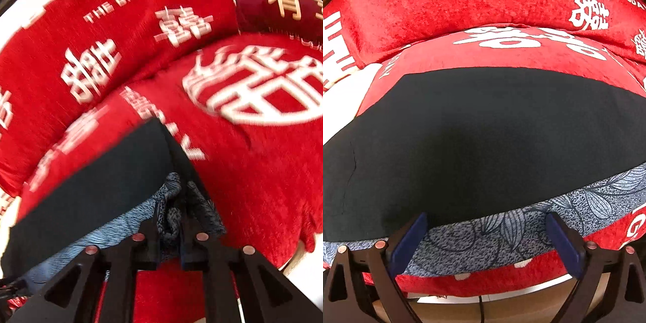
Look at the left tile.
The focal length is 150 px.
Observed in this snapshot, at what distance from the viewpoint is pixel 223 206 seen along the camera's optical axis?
12.1cm

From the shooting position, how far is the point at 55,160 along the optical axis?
337 millimetres

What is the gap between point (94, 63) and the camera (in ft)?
1.14

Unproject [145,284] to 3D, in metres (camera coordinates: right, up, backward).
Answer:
(-0.016, -0.113, -0.108)

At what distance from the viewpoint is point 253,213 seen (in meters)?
0.11

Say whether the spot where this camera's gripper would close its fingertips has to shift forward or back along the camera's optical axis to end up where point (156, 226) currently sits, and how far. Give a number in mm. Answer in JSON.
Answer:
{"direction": "back", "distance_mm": 42}

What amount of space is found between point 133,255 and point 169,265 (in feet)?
0.23

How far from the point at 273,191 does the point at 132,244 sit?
0.13 meters

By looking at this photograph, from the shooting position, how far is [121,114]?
283 mm

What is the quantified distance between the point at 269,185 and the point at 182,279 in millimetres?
116

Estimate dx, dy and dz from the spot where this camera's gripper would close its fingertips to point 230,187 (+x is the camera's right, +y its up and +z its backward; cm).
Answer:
(5.5, 2.0, -0.1)

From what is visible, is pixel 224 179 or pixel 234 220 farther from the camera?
pixel 224 179

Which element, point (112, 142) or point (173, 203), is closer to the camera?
point (173, 203)

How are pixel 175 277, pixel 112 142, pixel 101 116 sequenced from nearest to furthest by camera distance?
pixel 175 277 → pixel 112 142 → pixel 101 116

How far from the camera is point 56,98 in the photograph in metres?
0.36

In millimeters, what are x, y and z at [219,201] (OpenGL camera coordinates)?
(51, -35, -125)

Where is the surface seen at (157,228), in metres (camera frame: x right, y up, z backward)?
(-0.002, -0.039, -0.084)

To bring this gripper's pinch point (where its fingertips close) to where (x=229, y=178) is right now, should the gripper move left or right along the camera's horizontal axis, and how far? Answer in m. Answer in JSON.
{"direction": "right", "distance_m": 0.056}

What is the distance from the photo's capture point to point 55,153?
1.220ft

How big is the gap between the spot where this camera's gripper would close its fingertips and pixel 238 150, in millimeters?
95

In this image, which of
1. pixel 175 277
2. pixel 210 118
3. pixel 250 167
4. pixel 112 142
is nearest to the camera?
pixel 175 277

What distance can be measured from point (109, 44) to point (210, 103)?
36.9cm

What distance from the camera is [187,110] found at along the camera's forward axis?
216 mm

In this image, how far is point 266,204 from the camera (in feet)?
0.36

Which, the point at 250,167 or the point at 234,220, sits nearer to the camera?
the point at 234,220

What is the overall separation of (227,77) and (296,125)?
141mm

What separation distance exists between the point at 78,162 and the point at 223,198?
0.757 ft
